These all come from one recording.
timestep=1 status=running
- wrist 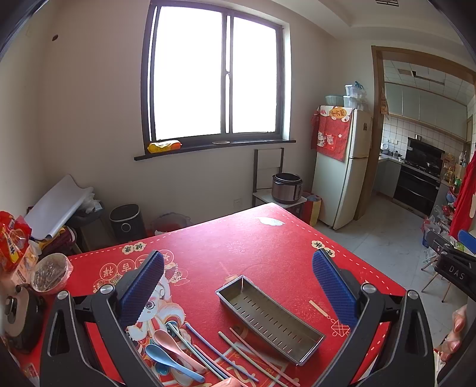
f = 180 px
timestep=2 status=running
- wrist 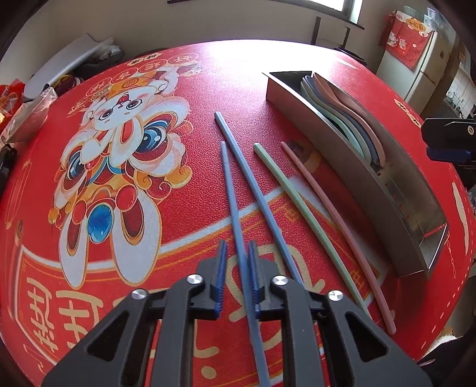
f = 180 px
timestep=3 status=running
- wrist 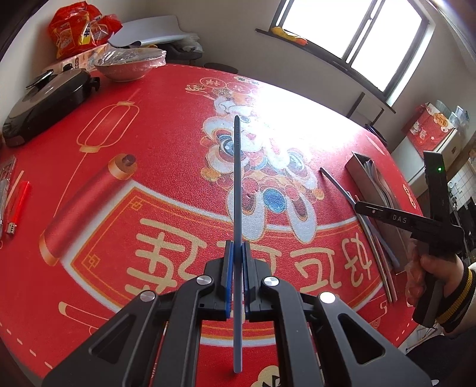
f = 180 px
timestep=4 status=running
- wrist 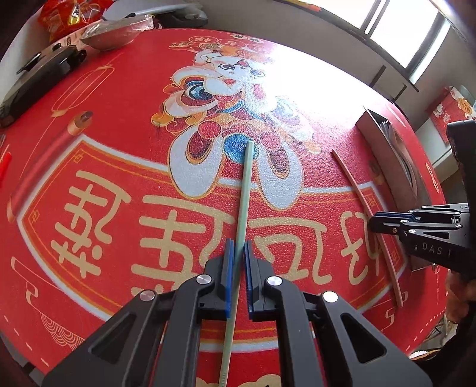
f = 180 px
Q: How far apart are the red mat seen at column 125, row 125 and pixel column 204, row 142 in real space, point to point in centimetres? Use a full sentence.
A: The straight-line distance between the red mat seen at column 125, row 125 and pixel column 204, row 142 is 9.2 cm.
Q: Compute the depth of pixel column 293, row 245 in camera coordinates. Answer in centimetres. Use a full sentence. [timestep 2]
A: The camera is separated from pixel column 293, row 245 by 13.2 cm.
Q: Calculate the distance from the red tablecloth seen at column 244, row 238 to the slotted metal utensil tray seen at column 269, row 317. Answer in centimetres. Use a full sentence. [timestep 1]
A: The red tablecloth seen at column 244, row 238 and the slotted metal utensil tray seen at column 269, row 317 sit about 34.1 cm from each other.
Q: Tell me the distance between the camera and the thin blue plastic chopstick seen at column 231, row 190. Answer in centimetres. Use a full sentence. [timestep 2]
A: The depth at the thin blue plastic chopstick seen at column 231, row 190 is 15.1 cm.
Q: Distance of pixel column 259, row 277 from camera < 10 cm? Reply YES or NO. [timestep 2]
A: YES
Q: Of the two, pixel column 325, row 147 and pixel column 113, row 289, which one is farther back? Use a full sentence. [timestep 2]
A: Of the pair pixel column 325, row 147 and pixel column 113, row 289, the one farther out is pixel column 325, row 147.
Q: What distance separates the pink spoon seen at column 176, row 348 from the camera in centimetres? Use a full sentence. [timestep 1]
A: The distance from the camera to the pink spoon seen at column 176, row 348 comes out to 29.1 cm.
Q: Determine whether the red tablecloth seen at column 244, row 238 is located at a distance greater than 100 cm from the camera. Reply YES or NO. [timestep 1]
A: NO
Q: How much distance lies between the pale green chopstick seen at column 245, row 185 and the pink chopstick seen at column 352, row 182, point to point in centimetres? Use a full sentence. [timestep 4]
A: The vector from the pale green chopstick seen at column 245, row 185 to the pink chopstick seen at column 352, row 182 has a length of 13.6 cm.
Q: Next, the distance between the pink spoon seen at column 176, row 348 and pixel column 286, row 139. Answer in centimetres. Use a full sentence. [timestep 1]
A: The estimated distance from pixel column 286, row 139 to the pink spoon seen at column 176, row 348 is 195.6 cm.
